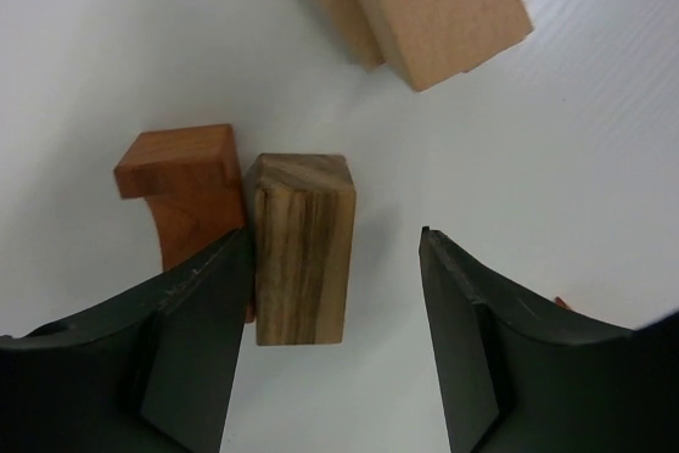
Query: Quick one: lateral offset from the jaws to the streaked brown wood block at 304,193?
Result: Left by 0.8 centimeters.
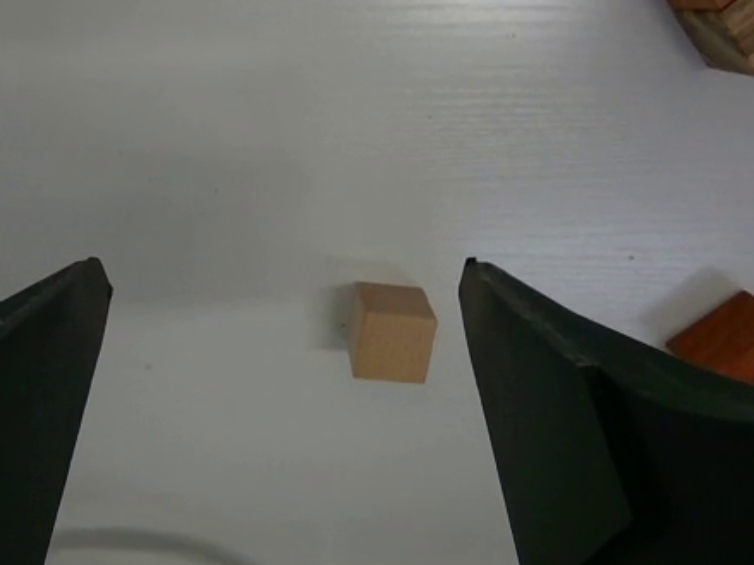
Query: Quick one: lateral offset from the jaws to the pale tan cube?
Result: Right by 3.9 centimeters.
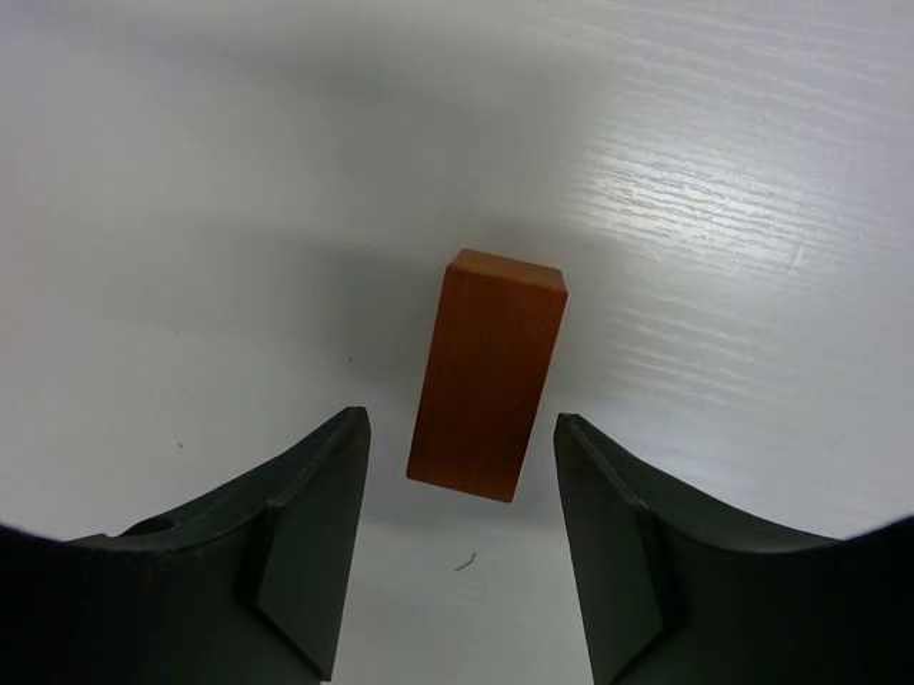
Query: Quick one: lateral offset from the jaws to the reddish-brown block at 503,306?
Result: Right by 1.1 centimeters.
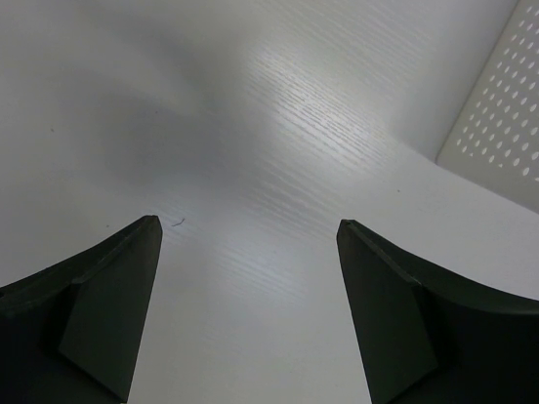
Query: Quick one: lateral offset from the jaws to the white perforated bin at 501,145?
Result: Right by 14.8 centimeters.
